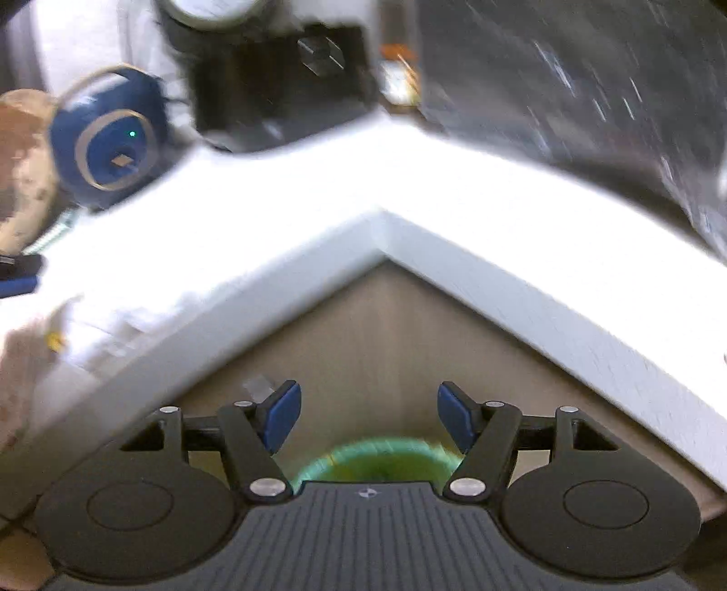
Q: From the camera's viewpoint, is the spot at pixel 181,210 closer in than the spot at pixel 172,282?
A: No
Q: For this image, determine the depth of the spot at pixel 628,192.
A: 8.8 inches
Q: Depth reading at the spot at pixel 505,207?
A: 10.7 inches
Q: Which is nearer to the camera, would you say: the spot at pixel 256,82 or the spot at pixel 480,201?
A: The spot at pixel 480,201
Q: distance camera the spot at pixel 392,115
A: 18.6 inches
Q: Based on this photo, what's the distance between the spot at pixel 392,115 and the spot at pixel 480,201?
A: 11.2 inches
